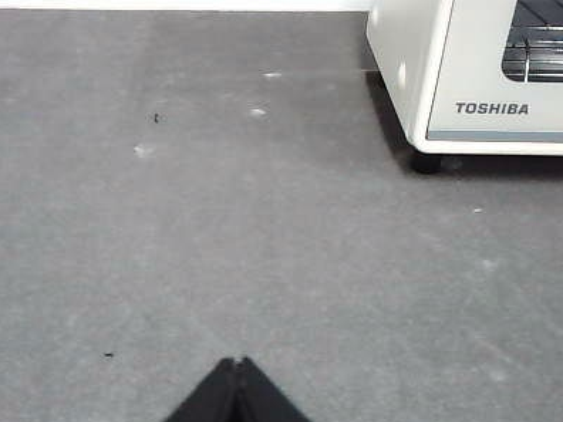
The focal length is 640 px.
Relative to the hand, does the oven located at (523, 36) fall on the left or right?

right

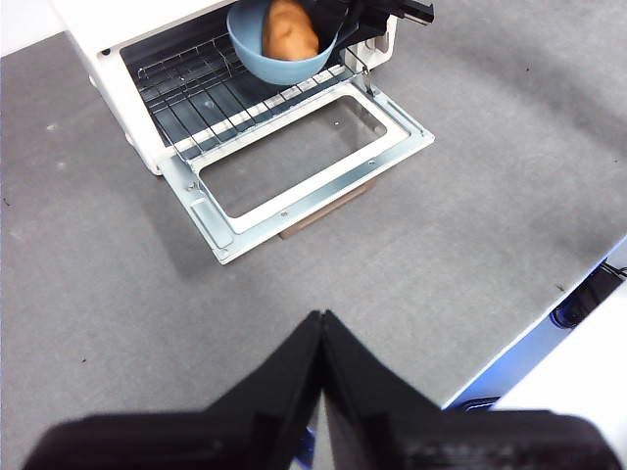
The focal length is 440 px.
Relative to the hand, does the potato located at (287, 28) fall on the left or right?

left

